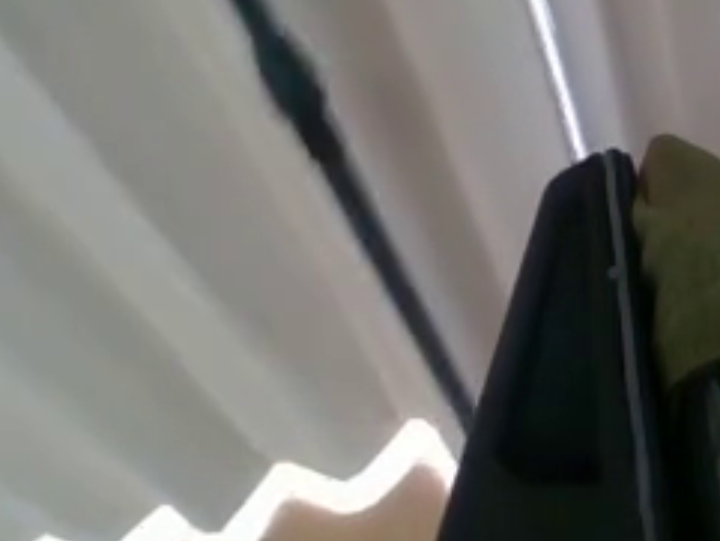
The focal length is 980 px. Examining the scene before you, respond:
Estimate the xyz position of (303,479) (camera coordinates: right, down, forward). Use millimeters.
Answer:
(-72, 286, 1401)

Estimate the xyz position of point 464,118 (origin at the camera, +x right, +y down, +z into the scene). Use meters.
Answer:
(0.095, -0.139, 0.874)

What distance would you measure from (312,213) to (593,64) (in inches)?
12.34

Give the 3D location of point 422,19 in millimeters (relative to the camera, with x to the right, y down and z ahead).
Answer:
(52, -207, 795)

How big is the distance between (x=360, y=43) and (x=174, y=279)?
1.039 feet

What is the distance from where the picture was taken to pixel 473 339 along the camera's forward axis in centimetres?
112.7

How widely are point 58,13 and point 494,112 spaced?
0.350 metres

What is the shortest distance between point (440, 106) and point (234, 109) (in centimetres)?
17.8

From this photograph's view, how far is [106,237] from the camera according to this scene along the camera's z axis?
0.984m

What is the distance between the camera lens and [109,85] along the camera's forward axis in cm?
81.9

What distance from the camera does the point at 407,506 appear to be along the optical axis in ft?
4.408

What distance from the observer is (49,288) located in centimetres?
105.6

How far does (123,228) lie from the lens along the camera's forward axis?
0.943 metres

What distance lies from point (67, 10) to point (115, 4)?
33 mm

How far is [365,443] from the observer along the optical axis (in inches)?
51.80

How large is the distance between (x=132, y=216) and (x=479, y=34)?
0.353 m

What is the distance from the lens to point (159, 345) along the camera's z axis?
1.164 meters

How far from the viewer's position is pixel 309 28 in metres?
0.792
